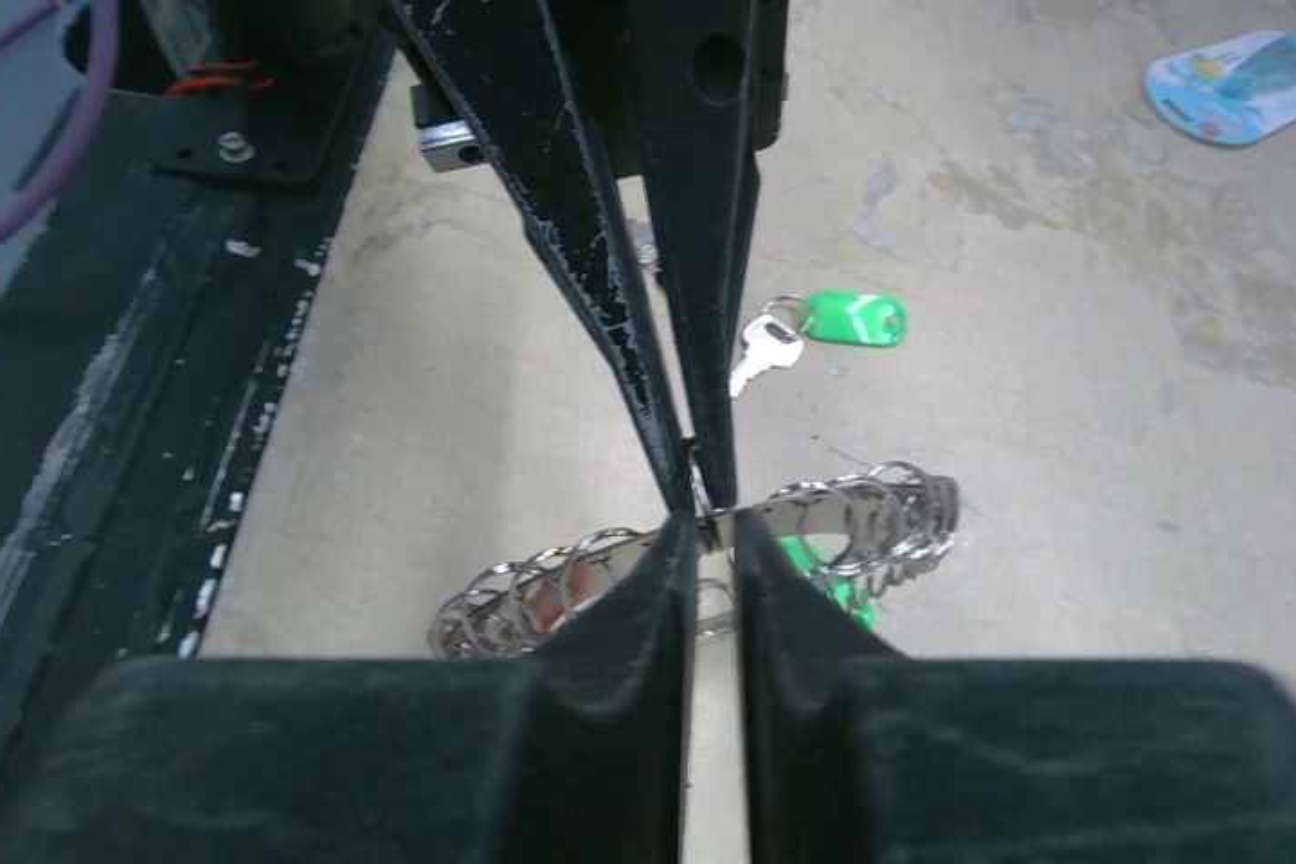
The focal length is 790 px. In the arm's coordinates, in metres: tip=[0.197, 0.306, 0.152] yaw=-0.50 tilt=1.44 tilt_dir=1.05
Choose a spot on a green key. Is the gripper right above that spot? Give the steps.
Green key: at (850, 315)
Spot straight below the gripper: (715, 524)
Gap right in the image ≈ 0.075 m
Gap up in the image ≈ 0.165 m
Image right, in the arm's axes = (cos(yaw), sin(yaw)) = (cos(-0.50), sin(-0.50)) = (0.878, -0.479)
Image up, in the arm's axes = (-sin(yaw), cos(yaw)) = (0.479, 0.878)
Move = gap right · image right + gap up · image up = 0.075 · (0.878, -0.479) + 0.165 · (0.479, 0.878) = (0.145, 0.109) m
New position = tip + move = (0.197, 0.306) + (0.145, 0.109) = (0.342, 0.415) m
Distance to move = √(0.145² + 0.109²) = 0.181 m
Lined up (within 0.02 m)? 0.181 ≥ 0.02, so no
